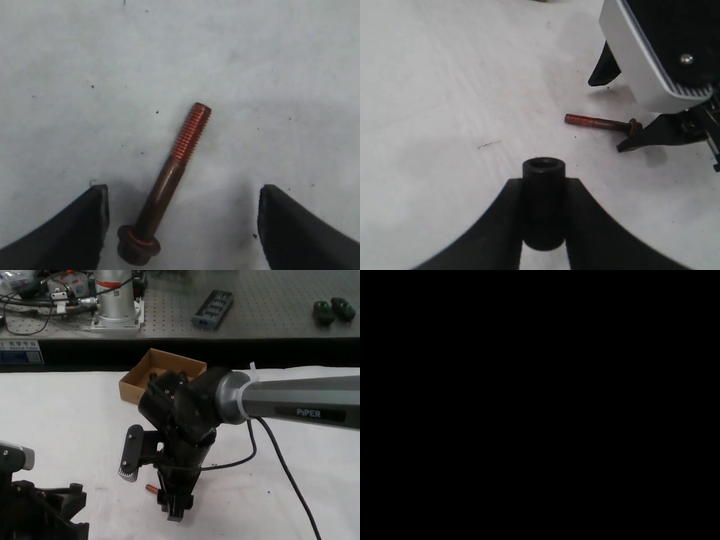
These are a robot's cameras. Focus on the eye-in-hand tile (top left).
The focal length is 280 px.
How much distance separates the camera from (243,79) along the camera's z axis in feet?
0.42

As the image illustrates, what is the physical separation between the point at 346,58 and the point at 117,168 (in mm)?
122

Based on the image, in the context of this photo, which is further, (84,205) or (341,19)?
(341,19)

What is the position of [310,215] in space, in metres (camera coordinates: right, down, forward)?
(0.040, 0.029, 0.087)

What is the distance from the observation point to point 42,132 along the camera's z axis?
0.12m

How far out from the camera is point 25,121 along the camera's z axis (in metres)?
0.12

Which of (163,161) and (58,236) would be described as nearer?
(58,236)

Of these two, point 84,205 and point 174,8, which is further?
point 174,8

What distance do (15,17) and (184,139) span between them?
8.6 cm

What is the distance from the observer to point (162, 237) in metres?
0.14

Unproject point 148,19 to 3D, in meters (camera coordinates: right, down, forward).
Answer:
(-0.015, -0.045, 0.120)

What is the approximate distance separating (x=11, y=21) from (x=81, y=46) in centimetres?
2.9

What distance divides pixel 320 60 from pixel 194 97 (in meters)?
0.06

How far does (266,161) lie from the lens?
0.450ft

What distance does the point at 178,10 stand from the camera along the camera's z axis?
4.76 inches

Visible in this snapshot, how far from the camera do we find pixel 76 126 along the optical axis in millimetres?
123

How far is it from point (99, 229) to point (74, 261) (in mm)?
19

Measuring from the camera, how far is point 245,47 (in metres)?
0.13

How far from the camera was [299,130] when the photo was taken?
0.449 ft

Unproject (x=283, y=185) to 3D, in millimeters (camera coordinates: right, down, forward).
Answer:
(51, 32, 140)

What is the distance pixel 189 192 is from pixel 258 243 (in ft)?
0.15
